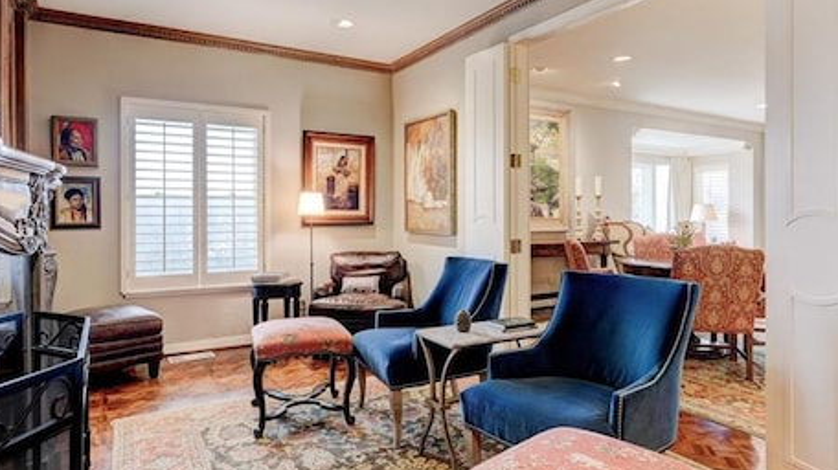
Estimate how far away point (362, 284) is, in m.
4.82
